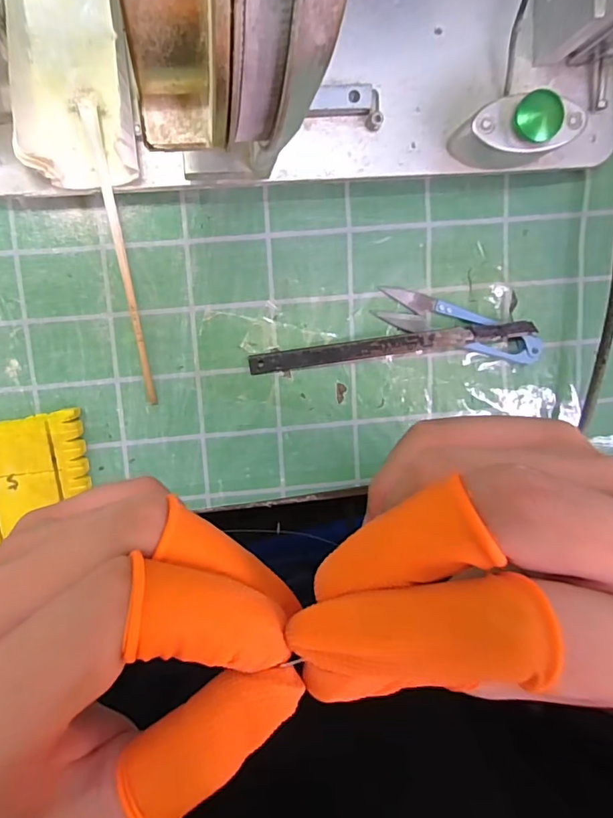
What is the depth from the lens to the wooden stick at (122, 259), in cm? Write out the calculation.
Opposite edges: (84, 96), (156, 398)
Real size parallel to the image plane ≈ 16.9 cm
Size in pixels = √((156 - 84)² + (398 - 96)²) = 310 px
Focal length ≈ 480 px
Distance from the camera = focal length × real size / size in pixels = 480 × 16.9 / 310 = 26.2 cm
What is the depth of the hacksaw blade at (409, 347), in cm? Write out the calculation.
Opposite edges: (247, 365), (536, 329)
Real size parallel to the image plane ≈ 17.6 cm
Size in pixels = √((536 - 247)² + (365 - 329)²) = 291 px
Distance from the camera = focal length × real size / size in pixels = 480 × 17.6 / 291 = 29.0 cm
